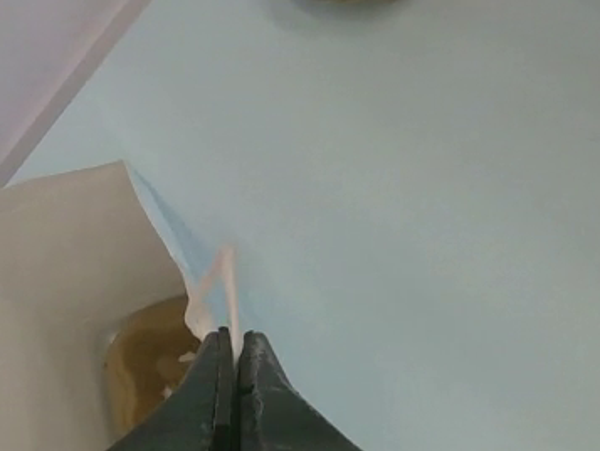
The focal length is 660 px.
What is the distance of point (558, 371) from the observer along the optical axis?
41.8cm

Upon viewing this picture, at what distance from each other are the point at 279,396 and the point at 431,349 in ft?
1.18

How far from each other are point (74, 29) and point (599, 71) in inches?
16.54

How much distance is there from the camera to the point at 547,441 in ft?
1.34

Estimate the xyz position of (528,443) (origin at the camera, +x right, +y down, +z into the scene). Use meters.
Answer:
(0.142, 0.136, 0.413)

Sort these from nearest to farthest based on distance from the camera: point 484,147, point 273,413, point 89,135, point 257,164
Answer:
point 273,413 → point 484,147 → point 257,164 → point 89,135

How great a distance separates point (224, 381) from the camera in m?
0.11

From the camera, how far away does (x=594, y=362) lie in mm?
414

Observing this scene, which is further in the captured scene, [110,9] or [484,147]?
[110,9]

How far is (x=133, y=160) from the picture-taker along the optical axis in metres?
0.55

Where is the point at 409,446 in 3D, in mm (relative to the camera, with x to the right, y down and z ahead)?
(72, 146, 431)

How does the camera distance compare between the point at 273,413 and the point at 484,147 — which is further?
the point at 484,147

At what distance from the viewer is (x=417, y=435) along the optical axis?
432mm

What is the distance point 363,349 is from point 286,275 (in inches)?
3.09

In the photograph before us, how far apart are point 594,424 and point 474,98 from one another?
22.8 centimetres

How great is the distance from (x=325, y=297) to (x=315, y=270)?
2.1 centimetres

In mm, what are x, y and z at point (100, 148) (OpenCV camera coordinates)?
(-174, -66, 562)

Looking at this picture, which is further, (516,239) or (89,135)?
(89,135)

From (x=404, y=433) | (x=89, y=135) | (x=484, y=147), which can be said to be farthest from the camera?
(x=89, y=135)

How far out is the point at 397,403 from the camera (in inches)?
17.34

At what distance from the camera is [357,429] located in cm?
44.4

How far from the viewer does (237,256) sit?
50.0cm

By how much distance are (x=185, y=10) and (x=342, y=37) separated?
0.14 m
